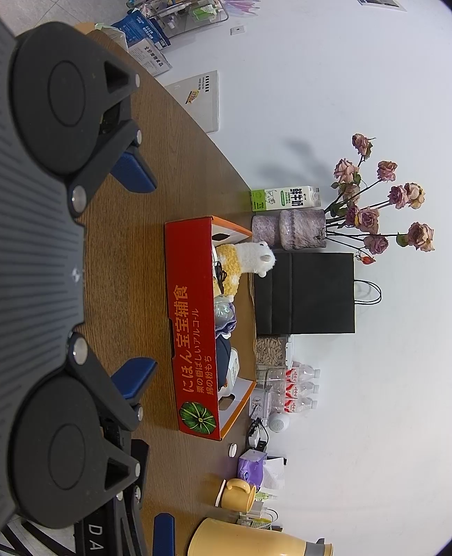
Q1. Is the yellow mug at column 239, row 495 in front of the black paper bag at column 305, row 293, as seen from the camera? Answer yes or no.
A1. Yes

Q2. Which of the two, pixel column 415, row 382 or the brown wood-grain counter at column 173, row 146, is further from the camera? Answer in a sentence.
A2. Comparing the brown wood-grain counter at column 173, row 146 and pixel column 415, row 382, the more distant object is pixel column 415, row 382.

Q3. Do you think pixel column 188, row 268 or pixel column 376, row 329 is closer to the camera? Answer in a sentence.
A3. Looking at pixel column 188, row 268 and pixel column 376, row 329, what sits nearer the lens is pixel column 188, row 268.

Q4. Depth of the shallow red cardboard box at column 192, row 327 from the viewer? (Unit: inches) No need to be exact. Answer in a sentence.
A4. The range from the camera to the shallow red cardboard box at column 192, row 327 is 13 in.

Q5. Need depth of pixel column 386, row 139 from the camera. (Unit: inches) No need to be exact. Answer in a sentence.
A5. Seen from the camera, pixel column 386, row 139 lies at a depth of 30 in.

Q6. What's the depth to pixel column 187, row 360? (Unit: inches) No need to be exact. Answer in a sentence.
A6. From where the picture was taken, pixel column 187, row 360 is about 14 in away.

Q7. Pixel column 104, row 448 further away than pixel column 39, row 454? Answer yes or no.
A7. Yes

